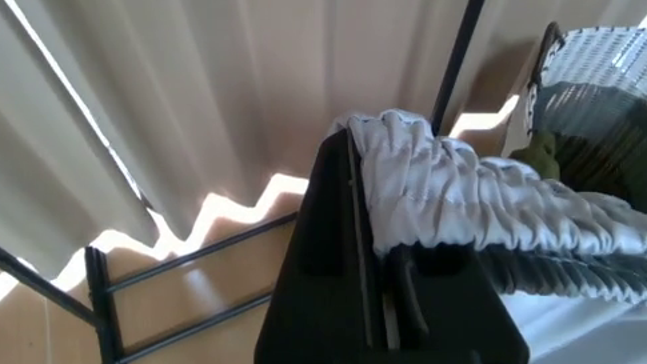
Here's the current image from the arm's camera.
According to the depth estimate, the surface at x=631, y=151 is 38.0 inches from the camera.
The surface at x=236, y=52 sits 29.1 inches from the camera.
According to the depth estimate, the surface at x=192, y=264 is 41.1 inches from the camera.
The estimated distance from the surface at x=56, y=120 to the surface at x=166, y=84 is 6.9 inches.
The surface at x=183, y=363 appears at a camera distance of 36.8 inches.
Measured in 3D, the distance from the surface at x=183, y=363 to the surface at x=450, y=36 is 34.7 inches.
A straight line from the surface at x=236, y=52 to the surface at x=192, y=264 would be 21.2 inches long.
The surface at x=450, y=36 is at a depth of 35.2 inches.
